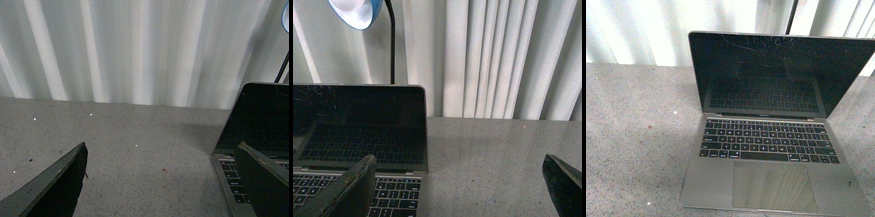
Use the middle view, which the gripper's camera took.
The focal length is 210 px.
Question: What's the camera's distance to the laptop at (351, 143) (centimetres)?
Answer: 37.5 cm

Question: distance camera the surface at (432, 190)
Use centimetres.
Answer: 39.2 cm

Question: Say the depth of the surface at (447, 216). Use centimetres.
Answer: 34.2 cm

Question: Depth check: is the blue desk lamp at (357, 7) in front of the surface at (477, 176) from the camera's point of view? Write 1 for yes and 0 for no.
Answer: 1

Question: How far is the surface at (483, 71) from where the picture was taken (centimetres)?
Answer: 53.9 cm

Question: Next, the distance between the blue desk lamp at (357, 7) and the surface at (577, 122). Use centimetres.
Answer: 65.1 cm

